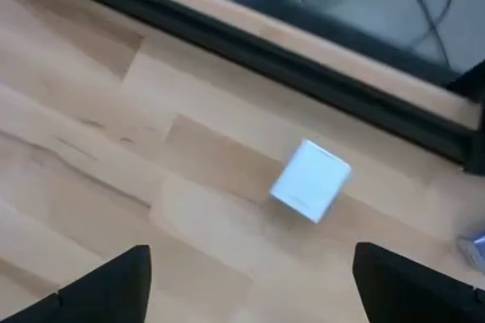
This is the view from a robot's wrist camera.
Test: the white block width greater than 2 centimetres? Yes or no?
Yes
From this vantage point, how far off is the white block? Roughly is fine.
The depth of the white block is 24 centimetres.
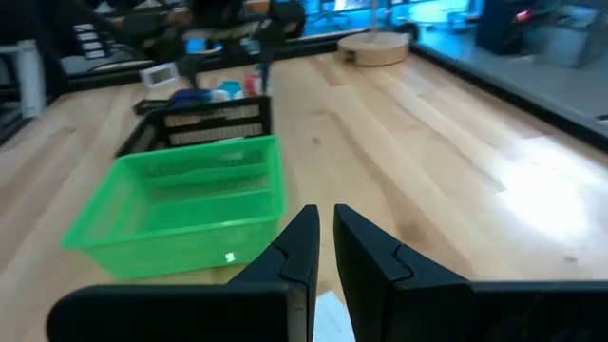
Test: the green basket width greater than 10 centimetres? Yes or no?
Yes
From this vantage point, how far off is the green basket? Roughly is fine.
The depth of the green basket is 31 centimetres.
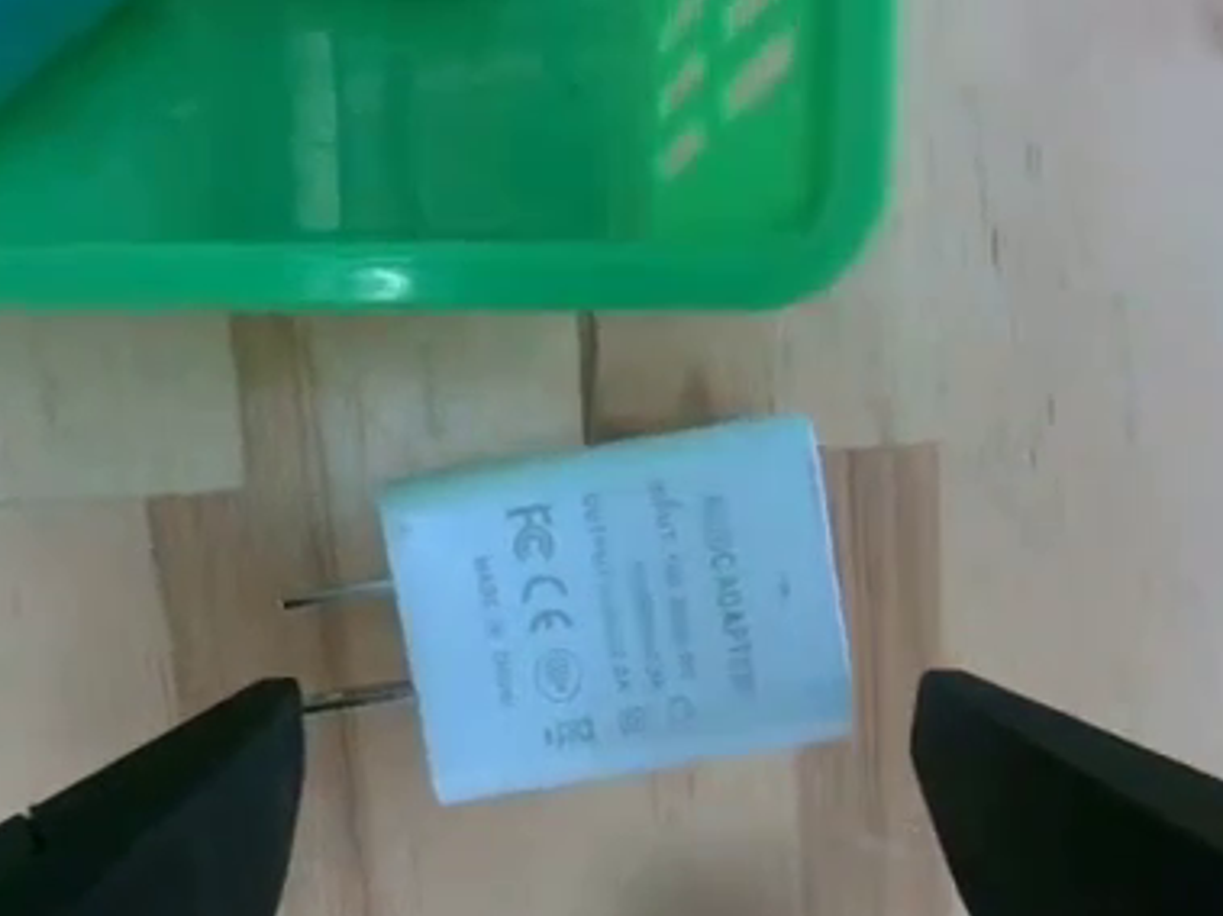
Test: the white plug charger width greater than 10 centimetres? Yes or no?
No
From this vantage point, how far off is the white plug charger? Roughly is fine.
The depth of the white plug charger is 11 centimetres.
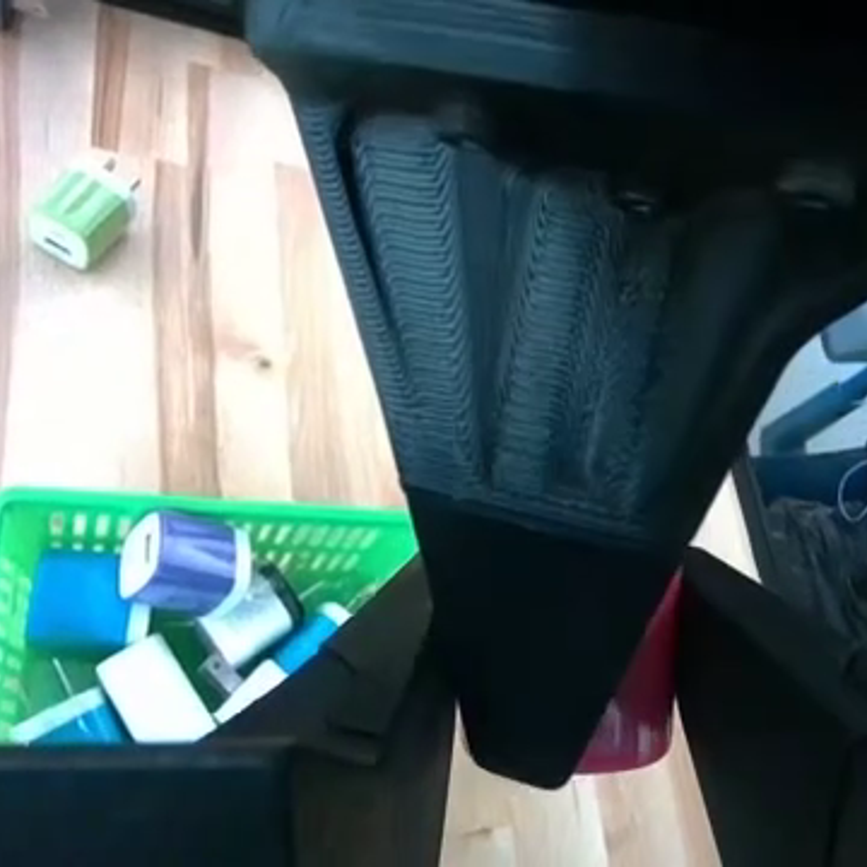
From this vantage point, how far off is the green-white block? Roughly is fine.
The depth of the green-white block is 33 centimetres.
